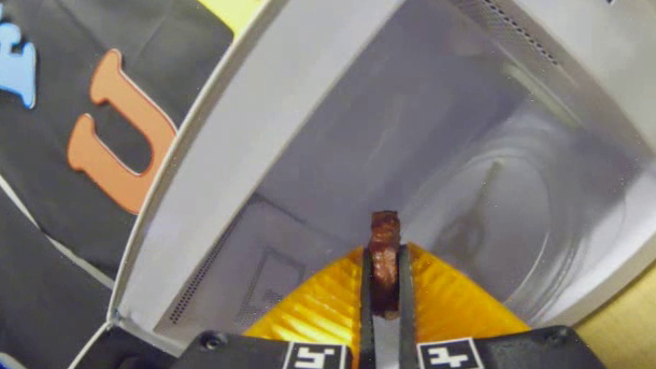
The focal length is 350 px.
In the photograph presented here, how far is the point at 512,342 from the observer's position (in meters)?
0.07

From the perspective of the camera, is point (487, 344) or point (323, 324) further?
point (323, 324)

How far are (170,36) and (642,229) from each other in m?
0.69

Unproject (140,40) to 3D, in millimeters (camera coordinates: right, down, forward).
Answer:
(-377, -286, 539)

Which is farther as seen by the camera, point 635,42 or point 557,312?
point 557,312

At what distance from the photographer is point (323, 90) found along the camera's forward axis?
10.2 centimetres

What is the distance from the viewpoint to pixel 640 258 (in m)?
0.13

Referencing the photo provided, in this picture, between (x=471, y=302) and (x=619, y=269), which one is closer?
(x=471, y=302)

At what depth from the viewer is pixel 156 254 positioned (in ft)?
0.46

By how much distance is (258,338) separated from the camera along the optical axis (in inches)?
3.21

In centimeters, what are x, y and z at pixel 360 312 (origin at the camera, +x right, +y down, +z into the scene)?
(0.9, 4.6, 10.1)

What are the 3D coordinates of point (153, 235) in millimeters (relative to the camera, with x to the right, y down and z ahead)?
(-76, 29, 136)

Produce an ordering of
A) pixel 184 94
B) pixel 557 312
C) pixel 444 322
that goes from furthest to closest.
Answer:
pixel 184 94 → pixel 557 312 → pixel 444 322

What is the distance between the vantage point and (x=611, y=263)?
0.14m

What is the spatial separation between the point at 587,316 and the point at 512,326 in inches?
5.74

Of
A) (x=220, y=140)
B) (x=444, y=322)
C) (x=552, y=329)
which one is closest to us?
(x=552, y=329)

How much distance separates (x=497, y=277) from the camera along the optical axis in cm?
21.2

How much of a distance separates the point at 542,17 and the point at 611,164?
148 mm

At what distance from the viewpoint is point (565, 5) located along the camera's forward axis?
7.8 cm

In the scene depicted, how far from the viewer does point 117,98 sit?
0.56 m

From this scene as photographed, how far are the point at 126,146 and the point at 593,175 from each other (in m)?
0.71

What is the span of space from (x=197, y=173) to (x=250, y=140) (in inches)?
1.07
